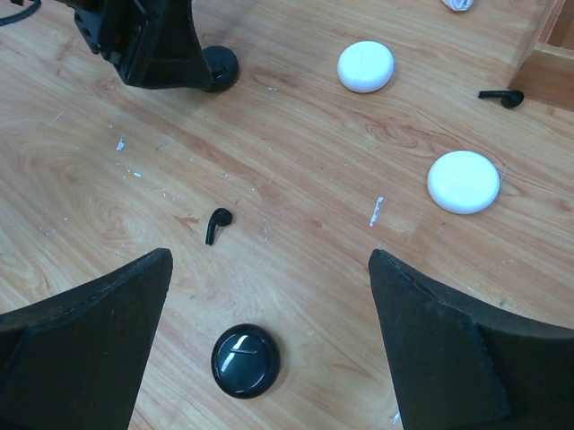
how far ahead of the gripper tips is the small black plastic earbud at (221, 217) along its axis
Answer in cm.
10.2 centimeters or so.
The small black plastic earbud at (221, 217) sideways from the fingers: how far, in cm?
4.5 centimeters left, roughly.
